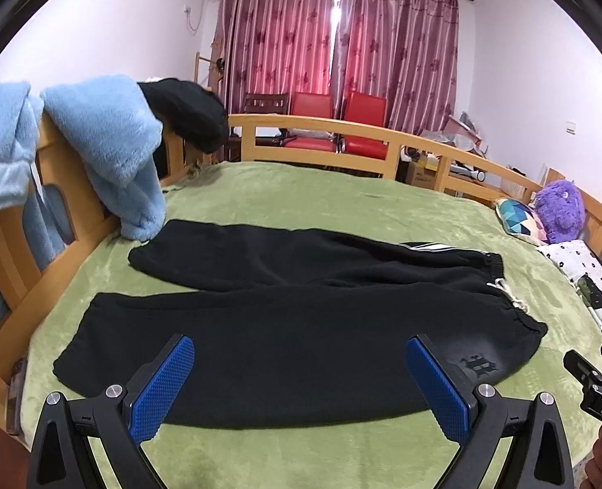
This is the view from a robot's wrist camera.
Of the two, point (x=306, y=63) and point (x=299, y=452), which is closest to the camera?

It looks like point (x=299, y=452) is nearer.

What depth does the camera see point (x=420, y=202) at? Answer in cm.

It's roughly 96.2 centimetres from the lens.

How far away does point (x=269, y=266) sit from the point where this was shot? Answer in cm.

That's 50.3 centimetres.

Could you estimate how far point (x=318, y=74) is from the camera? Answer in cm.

Point (x=318, y=74) sits about 197.8 centimetres away.

